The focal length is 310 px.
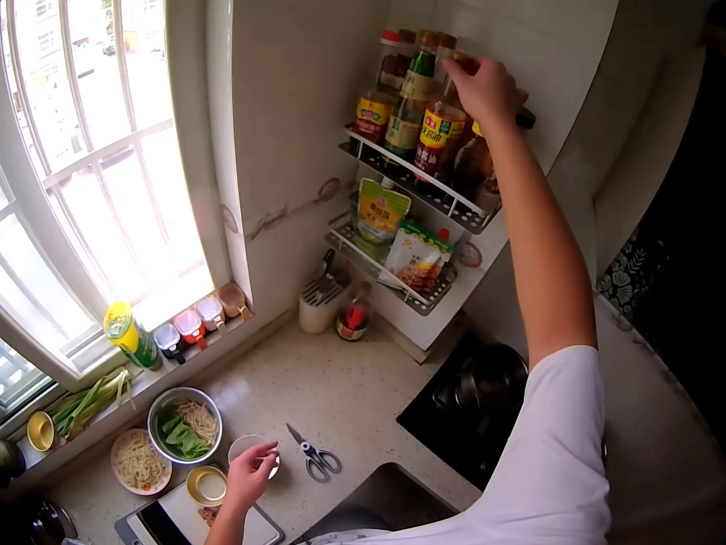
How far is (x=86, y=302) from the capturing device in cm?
54.6

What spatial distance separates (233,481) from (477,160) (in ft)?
2.23

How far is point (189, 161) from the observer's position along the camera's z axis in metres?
0.48

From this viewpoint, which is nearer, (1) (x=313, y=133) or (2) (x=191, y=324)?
(1) (x=313, y=133)

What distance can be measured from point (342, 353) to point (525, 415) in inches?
30.36

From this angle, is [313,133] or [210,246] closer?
[313,133]

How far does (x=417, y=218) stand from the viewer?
28.77 inches

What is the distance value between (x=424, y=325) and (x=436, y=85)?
2.253ft

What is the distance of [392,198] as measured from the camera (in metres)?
0.64

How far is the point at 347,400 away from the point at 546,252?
0.74 m

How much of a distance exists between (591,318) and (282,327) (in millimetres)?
885

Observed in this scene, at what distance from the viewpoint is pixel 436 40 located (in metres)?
0.36

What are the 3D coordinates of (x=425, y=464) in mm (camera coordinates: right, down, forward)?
(193, 559, 775)

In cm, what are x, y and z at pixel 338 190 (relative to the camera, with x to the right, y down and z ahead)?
(-6.0, -20.6, 76.6)

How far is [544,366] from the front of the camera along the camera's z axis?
10.44 inches

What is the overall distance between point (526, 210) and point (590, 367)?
178 mm

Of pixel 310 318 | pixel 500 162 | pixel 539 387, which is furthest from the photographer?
pixel 310 318

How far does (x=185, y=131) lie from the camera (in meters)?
0.43

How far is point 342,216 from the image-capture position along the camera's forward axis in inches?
31.23

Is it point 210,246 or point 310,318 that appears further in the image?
point 310,318

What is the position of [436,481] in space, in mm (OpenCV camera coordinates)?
(225, 602, 741)

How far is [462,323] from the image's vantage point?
43.08 inches

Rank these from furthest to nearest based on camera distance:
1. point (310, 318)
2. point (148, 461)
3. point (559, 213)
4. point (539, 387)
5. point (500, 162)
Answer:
point (310, 318) → point (148, 461) → point (500, 162) → point (559, 213) → point (539, 387)
